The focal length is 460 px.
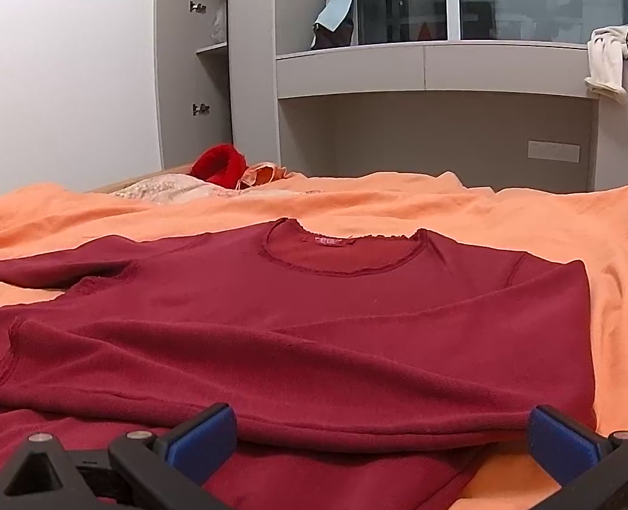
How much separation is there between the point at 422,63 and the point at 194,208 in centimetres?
136.8

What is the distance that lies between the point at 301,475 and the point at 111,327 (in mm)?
193

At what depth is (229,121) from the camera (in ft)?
8.400

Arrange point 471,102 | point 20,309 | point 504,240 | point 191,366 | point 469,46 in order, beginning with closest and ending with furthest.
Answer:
point 191,366 → point 20,309 → point 504,240 → point 469,46 → point 471,102

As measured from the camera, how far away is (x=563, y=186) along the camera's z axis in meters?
1.970

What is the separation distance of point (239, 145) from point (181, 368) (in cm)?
208.4

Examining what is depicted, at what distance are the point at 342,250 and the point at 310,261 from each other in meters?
0.035

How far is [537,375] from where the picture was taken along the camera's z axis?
0.665 ft

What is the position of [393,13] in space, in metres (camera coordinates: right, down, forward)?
(0.413, -1.435, 2.397)

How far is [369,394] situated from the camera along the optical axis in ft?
0.698

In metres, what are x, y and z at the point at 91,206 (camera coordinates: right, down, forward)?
(-0.405, -0.094, 0.752)

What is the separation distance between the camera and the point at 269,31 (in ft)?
6.475

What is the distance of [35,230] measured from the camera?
67.1 centimetres

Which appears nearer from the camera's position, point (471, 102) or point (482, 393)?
point (482, 393)

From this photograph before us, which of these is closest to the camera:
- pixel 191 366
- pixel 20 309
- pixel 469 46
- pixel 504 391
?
pixel 504 391

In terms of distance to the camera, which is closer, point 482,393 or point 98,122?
point 482,393

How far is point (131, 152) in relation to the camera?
207.5 centimetres

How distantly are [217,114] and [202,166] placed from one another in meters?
1.154

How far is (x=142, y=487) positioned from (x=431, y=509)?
0.128 m

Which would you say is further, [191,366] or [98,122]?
[98,122]

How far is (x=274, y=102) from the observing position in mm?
2073

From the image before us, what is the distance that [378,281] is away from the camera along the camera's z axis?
372 mm

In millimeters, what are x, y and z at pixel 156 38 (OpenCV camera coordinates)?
(-827, -1100, 2042)
